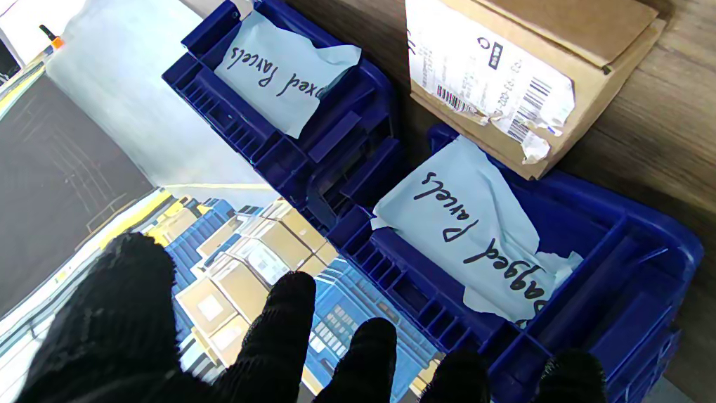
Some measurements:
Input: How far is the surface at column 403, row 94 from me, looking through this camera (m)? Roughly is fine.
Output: Roughly 0.35m from the viewpoint.
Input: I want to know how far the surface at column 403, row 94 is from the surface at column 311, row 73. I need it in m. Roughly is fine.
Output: Around 0.09m, point to point.
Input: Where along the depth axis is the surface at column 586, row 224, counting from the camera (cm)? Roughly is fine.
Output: It's 24cm away.
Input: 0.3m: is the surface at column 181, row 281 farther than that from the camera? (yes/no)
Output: yes
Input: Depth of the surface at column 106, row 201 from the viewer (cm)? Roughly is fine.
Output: Somewhere near 71cm.
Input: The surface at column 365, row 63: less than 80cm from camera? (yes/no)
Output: yes
